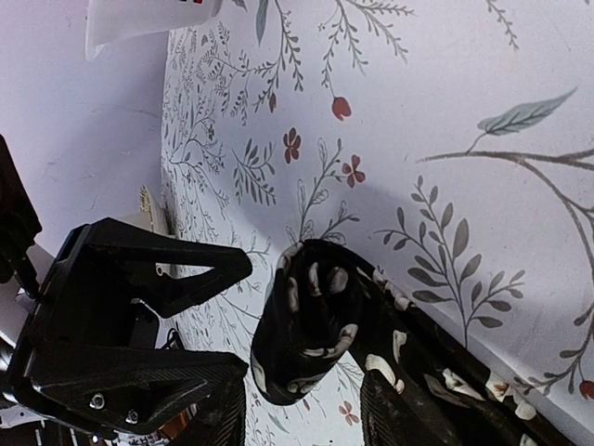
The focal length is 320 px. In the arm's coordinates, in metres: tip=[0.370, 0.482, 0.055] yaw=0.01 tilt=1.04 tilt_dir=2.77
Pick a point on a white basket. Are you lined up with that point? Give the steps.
White basket: pixel (114, 20)
Going straight down, the gripper lands at: (302, 383)
Offset right in the image ≈ -0.150 m
Offset up in the image ≈ 0.189 m
Image right, in the arm's axes = (cos(yaw), sin(yaw)) = (cos(0.01), sin(0.01)) = (1.000, 0.010)
Image up, in the arm's axes = (-sin(yaw), cos(yaw)) = (-0.010, 1.000)
Move = offset right · image right + offset up · image up = -0.150 · (1.000, 0.010) + 0.189 · (-0.010, 1.000) = (-0.152, 0.188) m
Target = tip + move = (0.370, 0.482) + (-0.152, 0.188) = (0.218, 0.670) m
Length of the move = √((-0.152)² + 0.188²) = 0.242 m
Lined up (within 0.02 m)? 0.242 ≥ 0.02, so no
